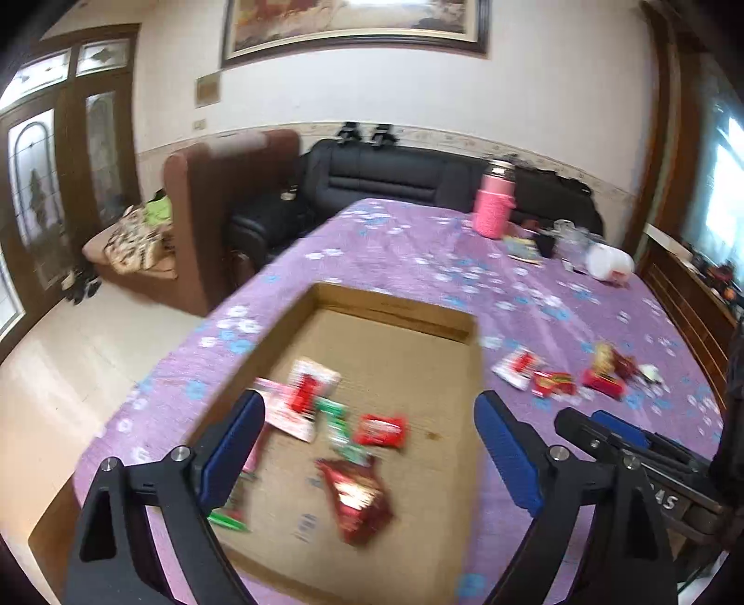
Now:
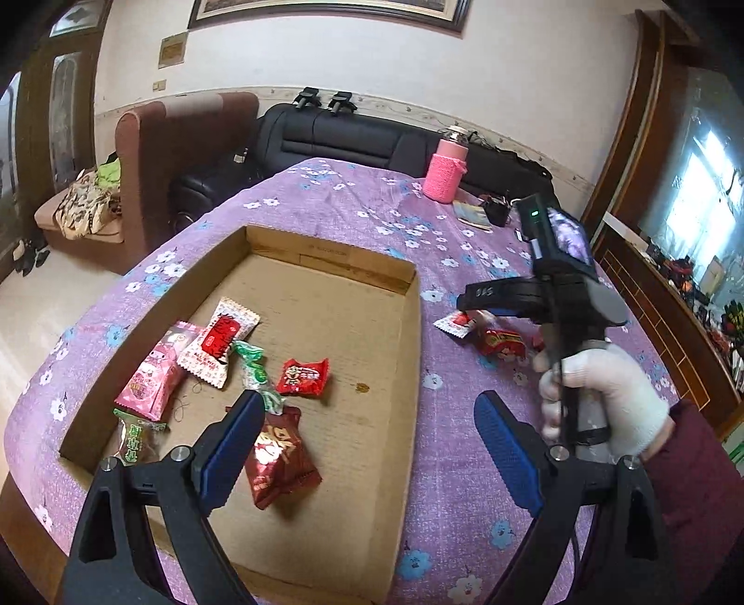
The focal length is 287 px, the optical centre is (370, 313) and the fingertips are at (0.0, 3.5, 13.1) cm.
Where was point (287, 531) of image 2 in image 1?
[369, 565]
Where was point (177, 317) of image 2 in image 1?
[256, 374]
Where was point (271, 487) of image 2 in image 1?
[358, 528]
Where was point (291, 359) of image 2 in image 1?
[369, 413]
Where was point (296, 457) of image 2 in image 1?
[377, 500]
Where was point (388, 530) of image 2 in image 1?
[452, 559]
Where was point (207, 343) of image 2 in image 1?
[294, 402]
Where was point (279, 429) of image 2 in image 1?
[362, 477]
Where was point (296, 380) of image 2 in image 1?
[376, 433]
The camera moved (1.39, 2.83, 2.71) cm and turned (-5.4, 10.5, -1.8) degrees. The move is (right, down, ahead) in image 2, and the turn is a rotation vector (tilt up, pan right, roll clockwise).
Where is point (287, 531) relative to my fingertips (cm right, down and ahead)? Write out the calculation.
Same point in image 1: (369, 565)
Lens distortion: too large to triangulate
Depth ≈ 12.8 cm
Right of the camera ≈ -4.9 cm
Down from the camera ≈ 12.9 cm
Offset = (right, down, depth) - fingertips = (-4.9, 12.9, 12.8) - (0.0, 3.5, 13.1) = (-4.9, 9.4, -0.3) cm
Would the fingertips close on that exact spot? no
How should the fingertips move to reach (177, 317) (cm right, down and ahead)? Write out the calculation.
Same point in image 1: (256, 374)
Lens distortion: too large to triangulate
Depth ≈ 21.0 cm
Right of the camera ≈ -16.8 cm
Down from the camera ≈ 0.4 cm
Offset = (right, down, depth) - fingertips = (-16.8, 0.4, 21.0) - (0.0, 3.5, 13.1) = (-16.8, -3.1, 7.9) cm
Would the fingertips close on that exact spot? no
